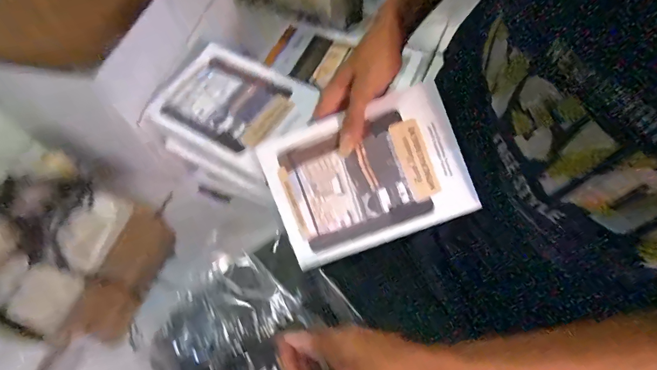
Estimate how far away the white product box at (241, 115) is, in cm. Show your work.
Endpoints: (178, 73), (302, 127)
Real size ≈ 17.3 cm
Apparent size = sqrt((302 - 178)^2 + (127 - 73)^2) = 135 px
Focal length ≈ 370 px
Distance from the camera = focal length * real size / apparent size = 370 * 17.3 / 135 = 47.4 cm
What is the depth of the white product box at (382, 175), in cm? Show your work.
Endpoints: (277, 208), (456, 140)
Real size ≈ 20.2 cm
Apparent size = sqrt((456 - 277)^2 + (208 - 140)^2) = 191 px
Distance from the camera = focal length * real size / apparent size = 370 * 20.2 / 191 = 39.1 cm
